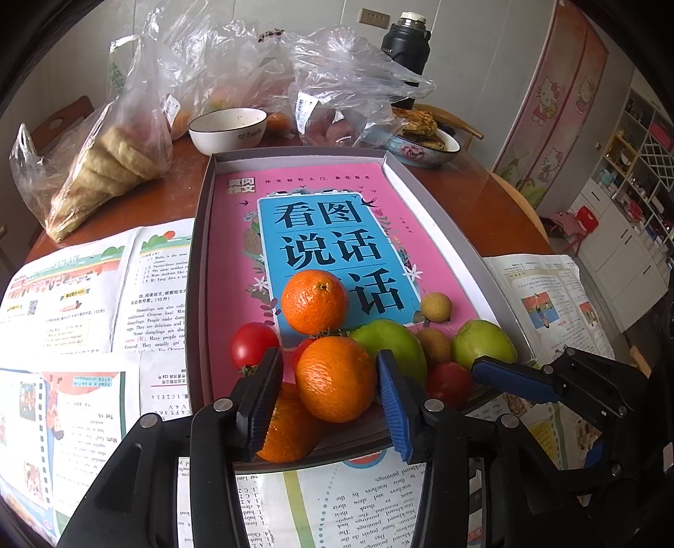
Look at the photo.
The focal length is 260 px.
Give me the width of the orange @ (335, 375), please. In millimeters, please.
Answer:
Roughly 34 millimeters.
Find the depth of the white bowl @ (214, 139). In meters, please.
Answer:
Approximately 0.264 meters.
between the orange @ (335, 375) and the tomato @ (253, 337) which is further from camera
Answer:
My answer is the tomato.
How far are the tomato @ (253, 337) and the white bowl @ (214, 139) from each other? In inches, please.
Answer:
Estimated: 10.6 inches.
